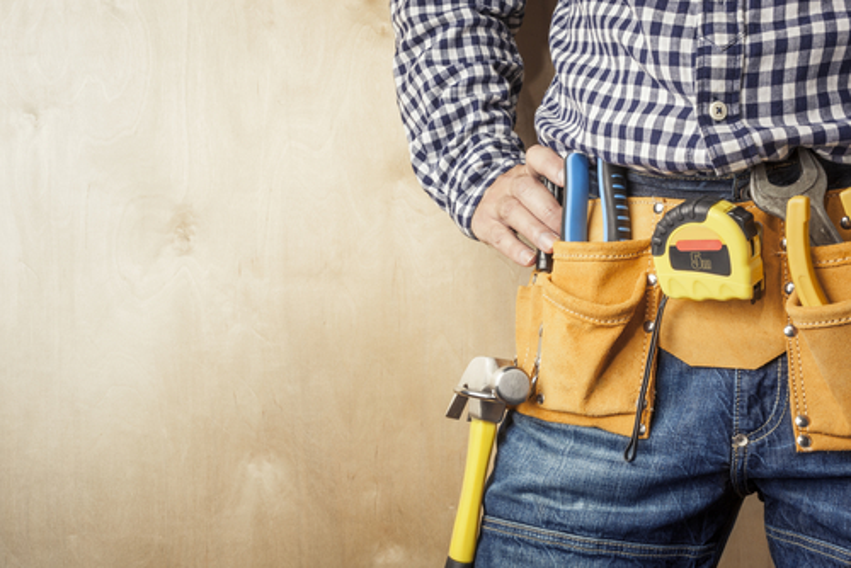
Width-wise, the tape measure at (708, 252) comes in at 71 mm.
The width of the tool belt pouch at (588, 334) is 103 mm.
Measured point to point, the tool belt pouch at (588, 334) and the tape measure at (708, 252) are 110 mm apart.
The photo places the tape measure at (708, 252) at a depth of 519 mm.
